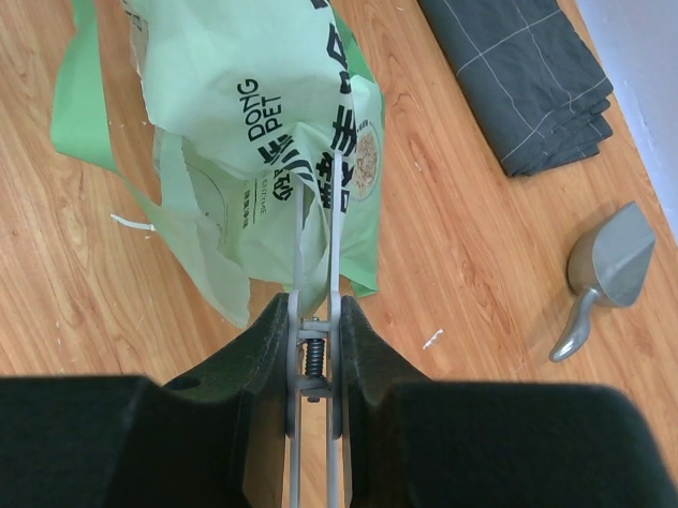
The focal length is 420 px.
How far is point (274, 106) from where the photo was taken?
0.459 feet

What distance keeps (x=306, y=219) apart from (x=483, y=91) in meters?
0.335

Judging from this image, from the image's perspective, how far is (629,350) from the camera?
0.465 metres

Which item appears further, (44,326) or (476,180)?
(476,180)

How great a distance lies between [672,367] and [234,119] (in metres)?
0.586

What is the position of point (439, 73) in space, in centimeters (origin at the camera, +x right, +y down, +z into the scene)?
(10.1, -18.1, 41.7)

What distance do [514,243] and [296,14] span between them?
1.164ft

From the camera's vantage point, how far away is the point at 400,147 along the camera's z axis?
38.0cm

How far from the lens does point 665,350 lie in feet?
1.617

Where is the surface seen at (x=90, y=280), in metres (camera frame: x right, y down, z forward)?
(-0.156, 0.017, 0.260)

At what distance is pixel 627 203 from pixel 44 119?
1.964 feet

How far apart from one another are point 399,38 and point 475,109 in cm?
10.3

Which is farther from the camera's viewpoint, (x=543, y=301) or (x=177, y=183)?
(x=543, y=301)

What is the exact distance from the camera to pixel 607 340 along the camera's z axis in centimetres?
45.3

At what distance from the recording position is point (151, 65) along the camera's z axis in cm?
11.7

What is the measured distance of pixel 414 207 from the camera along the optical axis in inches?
14.74

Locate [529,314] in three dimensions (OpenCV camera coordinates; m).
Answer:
(0.188, 0.060, 0.411)

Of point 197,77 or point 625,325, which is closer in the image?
point 197,77

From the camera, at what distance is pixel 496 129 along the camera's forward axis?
1.358 feet

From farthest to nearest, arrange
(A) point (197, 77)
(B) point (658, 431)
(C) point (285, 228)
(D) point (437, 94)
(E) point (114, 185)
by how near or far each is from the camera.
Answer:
1. (B) point (658, 431)
2. (D) point (437, 94)
3. (E) point (114, 185)
4. (C) point (285, 228)
5. (A) point (197, 77)

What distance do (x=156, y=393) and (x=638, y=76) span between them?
68.3cm

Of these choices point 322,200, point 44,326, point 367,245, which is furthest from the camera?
point 367,245

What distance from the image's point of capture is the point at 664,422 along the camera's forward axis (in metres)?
0.469
